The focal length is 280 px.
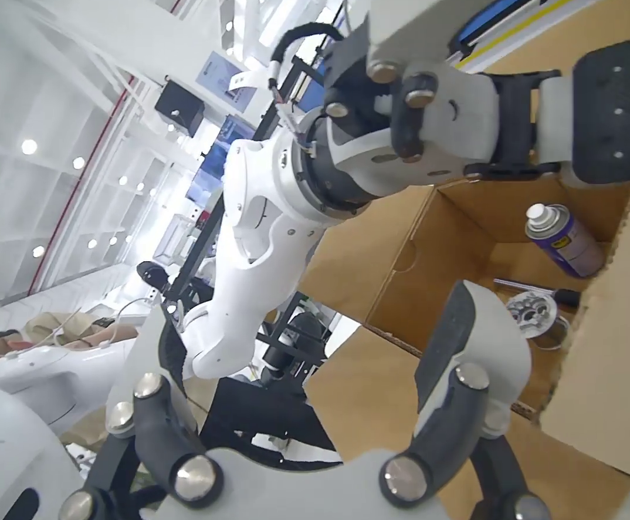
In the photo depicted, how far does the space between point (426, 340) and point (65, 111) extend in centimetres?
525.6

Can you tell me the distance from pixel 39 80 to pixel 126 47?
1200 mm

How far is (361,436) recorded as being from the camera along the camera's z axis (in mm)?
251

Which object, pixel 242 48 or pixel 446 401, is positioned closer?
pixel 446 401

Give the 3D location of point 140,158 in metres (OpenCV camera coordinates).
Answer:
(-3.178, -1.800, 5.097)

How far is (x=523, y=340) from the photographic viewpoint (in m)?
0.077

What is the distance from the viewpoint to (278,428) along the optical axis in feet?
3.153

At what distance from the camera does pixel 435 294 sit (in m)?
0.430

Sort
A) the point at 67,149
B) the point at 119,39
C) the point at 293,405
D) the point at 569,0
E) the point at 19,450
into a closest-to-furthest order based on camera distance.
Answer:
the point at 19,450 → the point at 293,405 → the point at 569,0 → the point at 119,39 → the point at 67,149

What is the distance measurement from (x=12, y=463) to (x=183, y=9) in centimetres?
540.8

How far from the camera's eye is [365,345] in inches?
13.90

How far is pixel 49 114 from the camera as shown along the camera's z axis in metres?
3.471

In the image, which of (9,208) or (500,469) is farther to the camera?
(9,208)

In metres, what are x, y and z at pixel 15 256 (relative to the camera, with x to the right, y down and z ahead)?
(-4.269, -0.047, 3.790)

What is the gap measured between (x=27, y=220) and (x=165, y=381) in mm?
5525

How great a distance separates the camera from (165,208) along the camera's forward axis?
5401 millimetres

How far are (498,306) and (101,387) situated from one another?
471mm

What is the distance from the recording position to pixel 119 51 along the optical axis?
3.018m

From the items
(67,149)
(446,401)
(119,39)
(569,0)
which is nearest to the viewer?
(446,401)

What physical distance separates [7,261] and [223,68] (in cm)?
392.1

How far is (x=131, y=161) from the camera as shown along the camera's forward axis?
16.505ft

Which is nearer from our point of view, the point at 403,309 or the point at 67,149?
the point at 403,309

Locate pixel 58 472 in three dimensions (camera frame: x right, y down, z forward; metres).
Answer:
(-0.230, 0.190, 0.226)
